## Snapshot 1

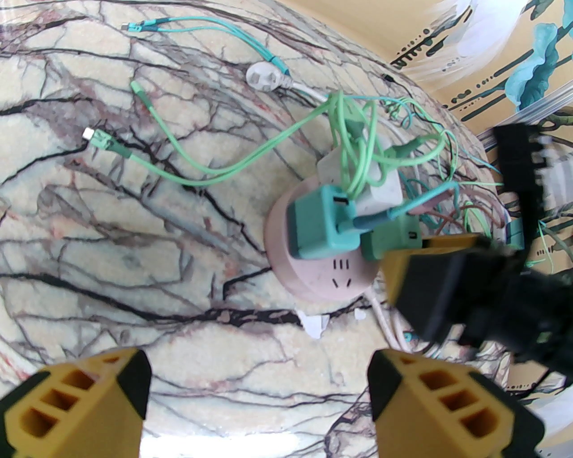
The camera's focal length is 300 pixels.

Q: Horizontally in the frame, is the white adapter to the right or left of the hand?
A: Right.
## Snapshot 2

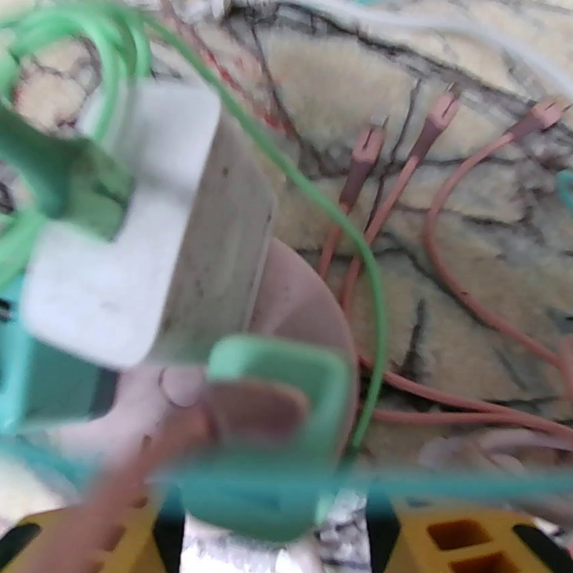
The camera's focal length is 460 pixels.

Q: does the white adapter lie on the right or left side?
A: Left.
